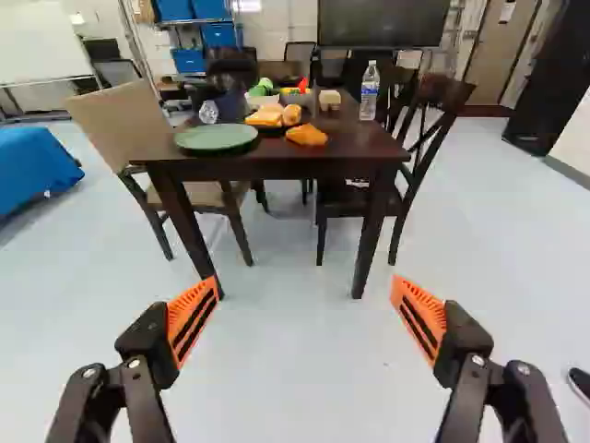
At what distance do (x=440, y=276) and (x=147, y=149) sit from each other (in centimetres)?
137.5

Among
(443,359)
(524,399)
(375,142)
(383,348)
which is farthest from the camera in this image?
(383,348)

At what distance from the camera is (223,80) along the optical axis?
114.14 inches

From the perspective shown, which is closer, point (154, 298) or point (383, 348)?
point (383, 348)

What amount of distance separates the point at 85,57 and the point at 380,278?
5.283 m

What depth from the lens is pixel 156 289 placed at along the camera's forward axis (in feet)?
3.642

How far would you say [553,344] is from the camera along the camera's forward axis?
88.6 cm

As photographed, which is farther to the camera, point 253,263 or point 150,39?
point 150,39

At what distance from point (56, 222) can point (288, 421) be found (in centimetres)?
205.6

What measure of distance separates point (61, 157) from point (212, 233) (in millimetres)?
1682

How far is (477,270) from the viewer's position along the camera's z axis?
1187 mm

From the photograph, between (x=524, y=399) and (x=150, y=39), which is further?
(x=150, y=39)

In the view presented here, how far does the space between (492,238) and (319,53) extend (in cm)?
359.2

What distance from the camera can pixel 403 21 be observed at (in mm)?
2773

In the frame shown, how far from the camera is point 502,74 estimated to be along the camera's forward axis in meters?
3.849

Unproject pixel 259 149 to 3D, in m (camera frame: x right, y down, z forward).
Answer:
(-0.131, -0.239, 0.648)

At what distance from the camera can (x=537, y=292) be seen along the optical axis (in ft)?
3.543

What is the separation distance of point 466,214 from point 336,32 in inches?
117.11

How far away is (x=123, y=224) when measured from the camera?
151.0 cm

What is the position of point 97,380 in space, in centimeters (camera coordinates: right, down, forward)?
(-9.4, 6.8, 9.7)

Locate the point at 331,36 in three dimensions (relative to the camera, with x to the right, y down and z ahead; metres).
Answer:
(0.368, -2.637, 2.958)

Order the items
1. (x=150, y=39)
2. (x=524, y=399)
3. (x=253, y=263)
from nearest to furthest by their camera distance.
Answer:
1. (x=524, y=399)
2. (x=253, y=263)
3. (x=150, y=39)

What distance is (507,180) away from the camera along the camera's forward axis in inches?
78.26
